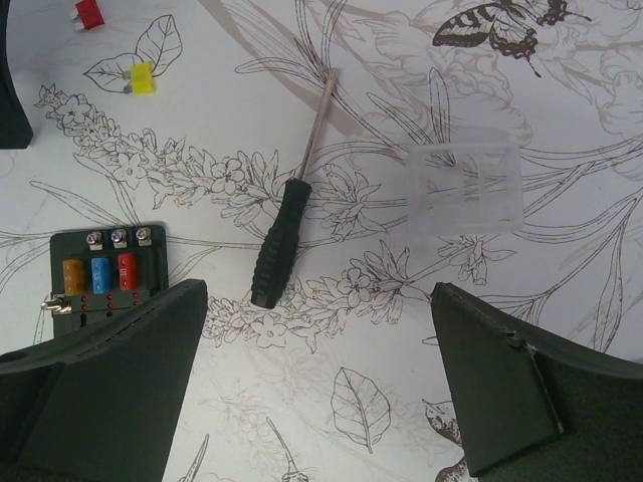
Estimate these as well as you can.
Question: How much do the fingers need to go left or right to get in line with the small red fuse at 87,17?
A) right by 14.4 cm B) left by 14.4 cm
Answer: B) left by 14.4 cm

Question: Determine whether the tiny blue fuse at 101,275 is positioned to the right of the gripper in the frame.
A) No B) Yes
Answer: A) No

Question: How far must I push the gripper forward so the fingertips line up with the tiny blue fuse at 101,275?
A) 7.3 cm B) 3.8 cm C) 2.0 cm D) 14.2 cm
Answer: B) 3.8 cm

